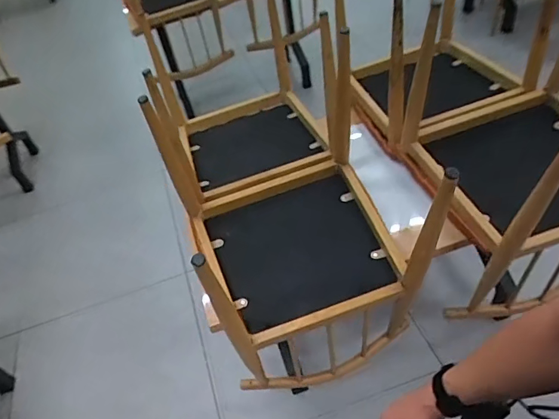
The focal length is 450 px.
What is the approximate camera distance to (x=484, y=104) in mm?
1170

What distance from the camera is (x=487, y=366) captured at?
0.547m

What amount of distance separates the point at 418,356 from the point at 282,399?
490 millimetres

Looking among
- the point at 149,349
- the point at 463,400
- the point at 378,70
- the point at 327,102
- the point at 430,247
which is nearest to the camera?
the point at 463,400

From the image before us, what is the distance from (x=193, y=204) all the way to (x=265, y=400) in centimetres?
85.6

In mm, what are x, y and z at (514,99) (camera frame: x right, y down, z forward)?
(593, -278, 1175)

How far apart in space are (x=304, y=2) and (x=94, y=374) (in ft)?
5.367

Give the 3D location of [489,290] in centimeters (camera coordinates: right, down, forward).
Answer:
(52.7, 20.5, 116.4)

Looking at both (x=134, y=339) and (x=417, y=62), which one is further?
(x=134, y=339)

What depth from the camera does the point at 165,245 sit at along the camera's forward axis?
6.331ft

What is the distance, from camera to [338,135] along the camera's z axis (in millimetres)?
1029

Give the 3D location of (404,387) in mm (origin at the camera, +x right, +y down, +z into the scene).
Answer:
(423, 608, 1560)

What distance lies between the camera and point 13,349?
1.749 m

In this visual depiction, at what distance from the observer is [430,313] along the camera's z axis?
1.641 meters

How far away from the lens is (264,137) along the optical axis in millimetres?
1205

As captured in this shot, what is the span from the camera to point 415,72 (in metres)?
1.394

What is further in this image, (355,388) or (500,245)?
(355,388)

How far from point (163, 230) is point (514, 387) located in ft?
5.269

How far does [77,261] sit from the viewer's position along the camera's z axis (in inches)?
76.47

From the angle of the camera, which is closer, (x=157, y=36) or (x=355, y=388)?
(x=355, y=388)

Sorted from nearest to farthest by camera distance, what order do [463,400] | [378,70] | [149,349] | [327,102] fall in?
[463,400] → [327,102] → [378,70] → [149,349]

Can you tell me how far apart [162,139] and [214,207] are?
248 mm
